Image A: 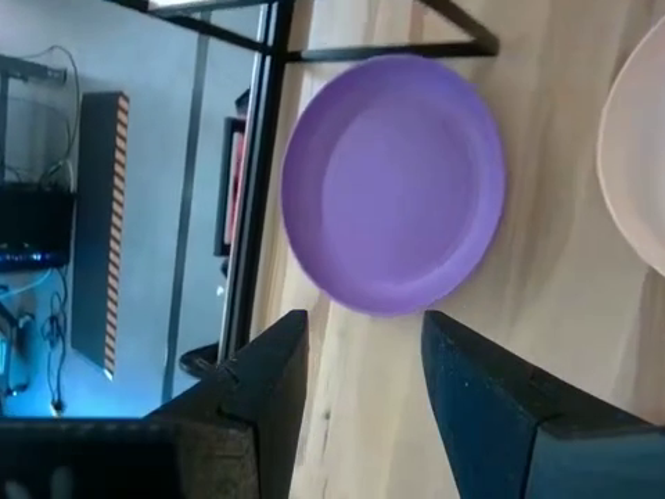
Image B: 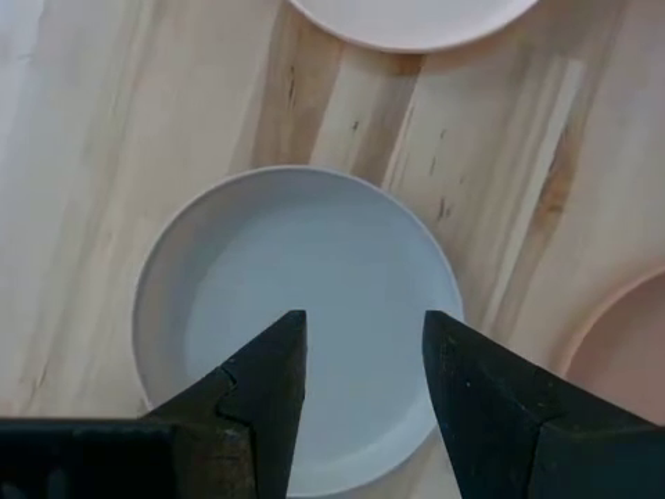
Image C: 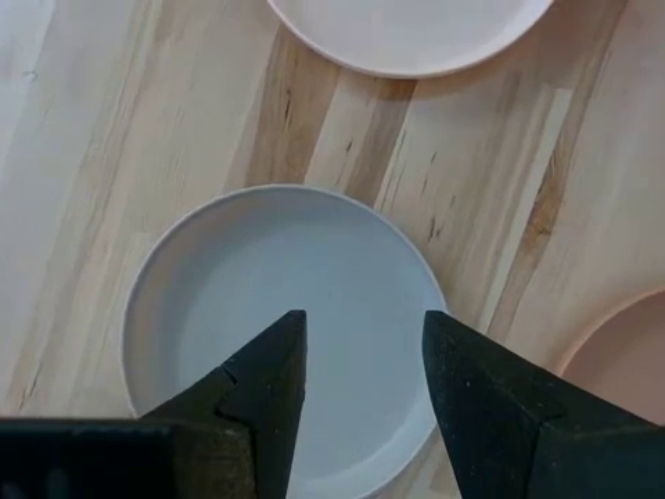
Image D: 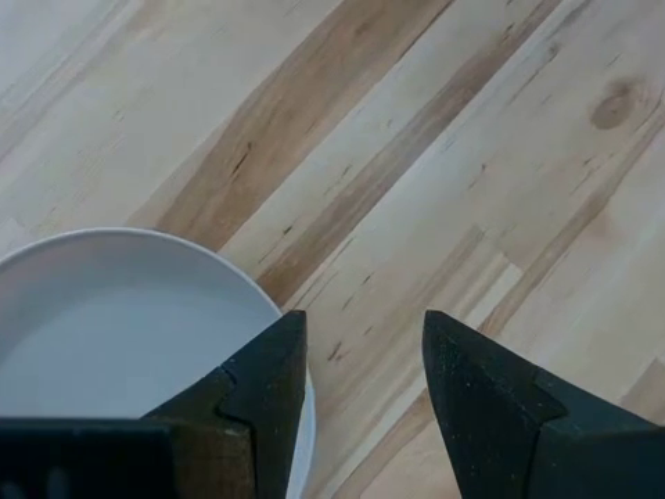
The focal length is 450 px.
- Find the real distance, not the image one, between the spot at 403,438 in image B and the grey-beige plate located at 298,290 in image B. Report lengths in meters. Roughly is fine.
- Approximately 0.1 meters.
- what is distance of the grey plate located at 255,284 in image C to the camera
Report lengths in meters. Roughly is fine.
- Approximately 0.3 meters.
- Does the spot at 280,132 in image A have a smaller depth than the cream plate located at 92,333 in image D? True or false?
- False.
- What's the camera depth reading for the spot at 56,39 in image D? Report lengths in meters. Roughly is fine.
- Approximately 0.2 meters.
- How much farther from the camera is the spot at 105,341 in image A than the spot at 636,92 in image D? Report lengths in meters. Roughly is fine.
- 2.1 meters.
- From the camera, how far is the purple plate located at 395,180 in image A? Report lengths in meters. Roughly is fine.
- Approximately 0.4 meters.
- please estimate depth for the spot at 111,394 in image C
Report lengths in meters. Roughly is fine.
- Approximately 0.3 meters.
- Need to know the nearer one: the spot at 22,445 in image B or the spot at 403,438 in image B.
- The spot at 22,445 in image B.
